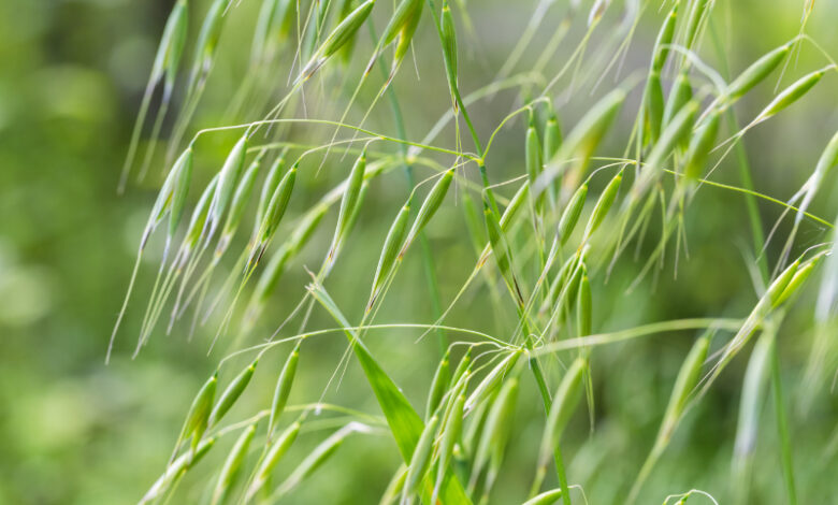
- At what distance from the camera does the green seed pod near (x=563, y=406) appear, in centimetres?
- About 19.7 centimetres from the camera.
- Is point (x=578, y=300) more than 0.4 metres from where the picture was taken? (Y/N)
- N
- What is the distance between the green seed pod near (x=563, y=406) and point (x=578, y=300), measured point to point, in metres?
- It comes to 0.029 metres.
